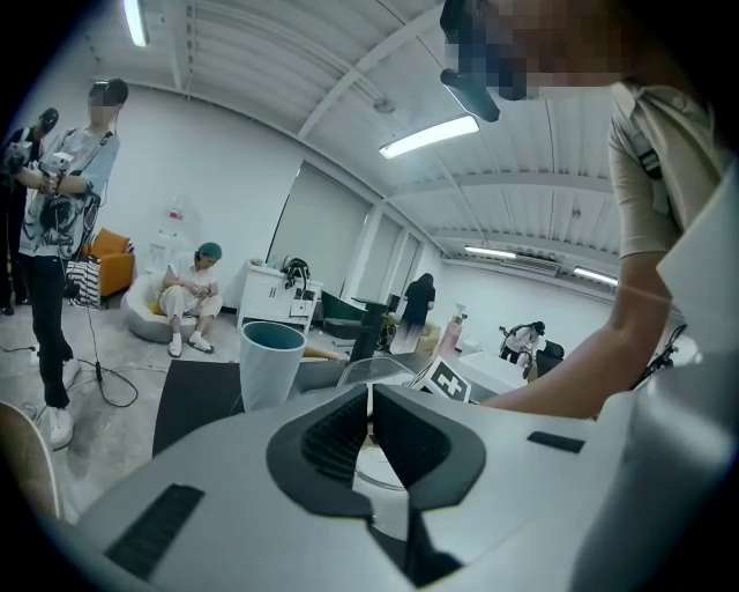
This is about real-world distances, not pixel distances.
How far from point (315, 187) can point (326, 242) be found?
94.1cm

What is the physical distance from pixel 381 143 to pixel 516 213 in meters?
2.42

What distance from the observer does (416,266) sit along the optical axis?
4.37 m

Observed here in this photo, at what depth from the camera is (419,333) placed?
241.5 cm

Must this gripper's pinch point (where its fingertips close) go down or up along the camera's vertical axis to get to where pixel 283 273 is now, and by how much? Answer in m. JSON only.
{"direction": "up", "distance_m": 0.351}

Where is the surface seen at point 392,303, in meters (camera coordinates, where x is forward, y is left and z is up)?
(4.242, -0.610, -0.157)

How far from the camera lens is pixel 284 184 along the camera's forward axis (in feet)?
7.02

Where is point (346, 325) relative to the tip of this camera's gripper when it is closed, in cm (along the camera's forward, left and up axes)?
(26.6, 5.3, -0.9)

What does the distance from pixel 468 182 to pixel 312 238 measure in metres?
2.54

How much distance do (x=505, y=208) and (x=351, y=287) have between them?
3102mm

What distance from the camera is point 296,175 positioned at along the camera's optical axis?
7.200 ft

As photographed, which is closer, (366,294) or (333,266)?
(333,266)

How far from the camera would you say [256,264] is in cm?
212.5

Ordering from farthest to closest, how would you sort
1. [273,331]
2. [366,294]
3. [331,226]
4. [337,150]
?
[366,294] → [331,226] → [337,150] → [273,331]

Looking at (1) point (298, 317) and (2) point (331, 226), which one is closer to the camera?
(1) point (298, 317)

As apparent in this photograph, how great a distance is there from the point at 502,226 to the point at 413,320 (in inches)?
103.71

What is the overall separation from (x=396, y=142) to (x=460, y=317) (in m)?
1.99

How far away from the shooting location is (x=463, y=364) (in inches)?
59.55

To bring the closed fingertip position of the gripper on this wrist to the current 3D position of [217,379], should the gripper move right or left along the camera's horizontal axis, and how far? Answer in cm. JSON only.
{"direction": "left", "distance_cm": 27.0}

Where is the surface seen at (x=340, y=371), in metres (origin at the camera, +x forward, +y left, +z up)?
(0.415, 0.069, -0.189)

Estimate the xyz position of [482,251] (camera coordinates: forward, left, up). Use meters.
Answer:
(3.482, -2.633, 1.051)

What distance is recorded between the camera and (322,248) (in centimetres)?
292.4

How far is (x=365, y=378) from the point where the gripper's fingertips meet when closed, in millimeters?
347

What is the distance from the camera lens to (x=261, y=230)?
7.027 feet

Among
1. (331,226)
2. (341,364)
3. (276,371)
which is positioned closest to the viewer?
(276,371)

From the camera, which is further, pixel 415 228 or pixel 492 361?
pixel 415 228

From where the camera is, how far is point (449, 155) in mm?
1746
